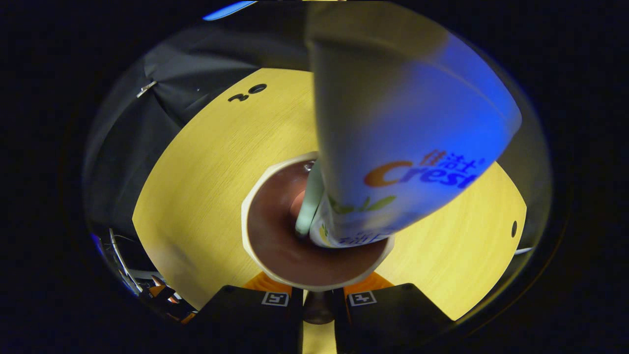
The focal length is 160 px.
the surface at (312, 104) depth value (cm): 30
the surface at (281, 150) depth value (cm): 27
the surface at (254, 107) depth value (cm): 32
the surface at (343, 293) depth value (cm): 6
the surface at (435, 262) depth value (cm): 17
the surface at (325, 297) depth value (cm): 7
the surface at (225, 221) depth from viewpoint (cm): 23
